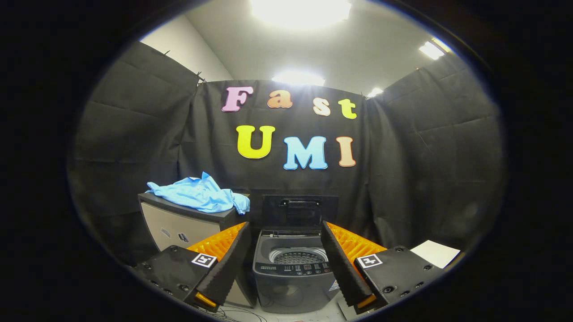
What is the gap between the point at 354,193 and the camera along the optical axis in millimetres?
1168

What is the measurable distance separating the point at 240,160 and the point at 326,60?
244.2 cm

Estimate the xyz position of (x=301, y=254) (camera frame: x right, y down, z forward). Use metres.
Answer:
(0.053, 0.465, 0.565)

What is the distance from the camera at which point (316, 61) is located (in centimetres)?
189.4

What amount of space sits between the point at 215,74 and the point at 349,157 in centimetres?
239.8

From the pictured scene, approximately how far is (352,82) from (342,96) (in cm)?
177.2

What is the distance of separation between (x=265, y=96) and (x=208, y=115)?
550mm

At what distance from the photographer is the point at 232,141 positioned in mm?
1113

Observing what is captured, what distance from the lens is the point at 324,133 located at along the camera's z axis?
119.6cm

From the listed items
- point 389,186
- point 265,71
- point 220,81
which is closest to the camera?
point 389,186

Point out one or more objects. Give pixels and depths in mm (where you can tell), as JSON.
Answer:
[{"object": "white sheet", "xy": [435, 253]}, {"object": "grey top-loading washing machine", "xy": [291, 277]}, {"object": "drum", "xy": [297, 257], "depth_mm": 551}, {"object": "light blue shirt", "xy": [201, 195], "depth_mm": 381}, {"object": "low cabinet", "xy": [179, 226], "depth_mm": 308}]

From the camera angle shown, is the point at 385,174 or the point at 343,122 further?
the point at 343,122

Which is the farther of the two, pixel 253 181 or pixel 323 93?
pixel 323 93

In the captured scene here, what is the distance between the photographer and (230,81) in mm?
1133

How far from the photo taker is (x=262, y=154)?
1.143m

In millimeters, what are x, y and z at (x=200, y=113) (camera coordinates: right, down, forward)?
(-778, -535, 1009)

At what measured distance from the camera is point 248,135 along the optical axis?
113.9 cm

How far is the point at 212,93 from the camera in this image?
1.058m
